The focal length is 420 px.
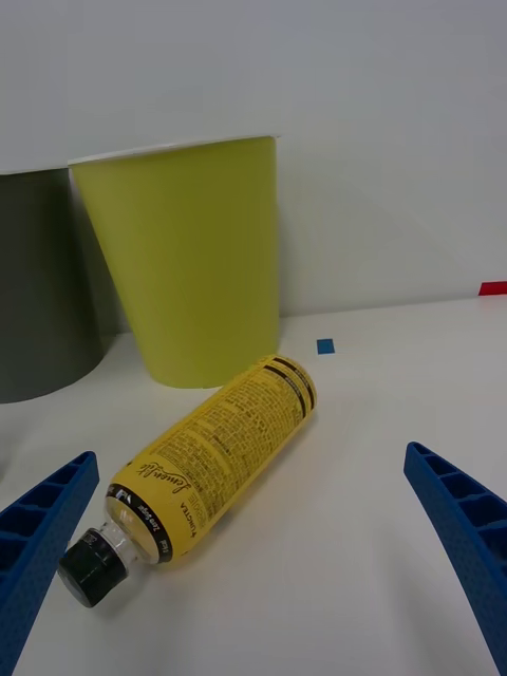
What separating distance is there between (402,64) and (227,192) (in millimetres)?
266

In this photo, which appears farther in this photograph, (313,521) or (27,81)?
(27,81)

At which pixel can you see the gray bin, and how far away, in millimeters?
[43,285], 426 millimeters

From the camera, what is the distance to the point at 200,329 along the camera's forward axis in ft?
1.31

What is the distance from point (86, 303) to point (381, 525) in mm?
395

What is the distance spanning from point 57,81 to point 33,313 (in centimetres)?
26.4

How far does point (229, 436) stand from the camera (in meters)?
0.26

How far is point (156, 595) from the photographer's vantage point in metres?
0.23

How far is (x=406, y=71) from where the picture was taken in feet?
1.44

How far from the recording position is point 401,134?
46.7 centimetres

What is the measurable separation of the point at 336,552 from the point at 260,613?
0.06 meters

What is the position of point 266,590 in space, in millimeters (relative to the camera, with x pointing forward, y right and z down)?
(225, 8, 138)

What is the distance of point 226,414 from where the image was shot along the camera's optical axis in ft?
0.90

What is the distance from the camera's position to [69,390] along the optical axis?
1.526 ft

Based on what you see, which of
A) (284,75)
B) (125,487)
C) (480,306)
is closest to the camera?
(125,487)

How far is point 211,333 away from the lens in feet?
1.33

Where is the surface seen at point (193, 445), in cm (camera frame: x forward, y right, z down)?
(24.9, -3.5, 6.4)

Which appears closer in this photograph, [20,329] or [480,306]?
[20,329]
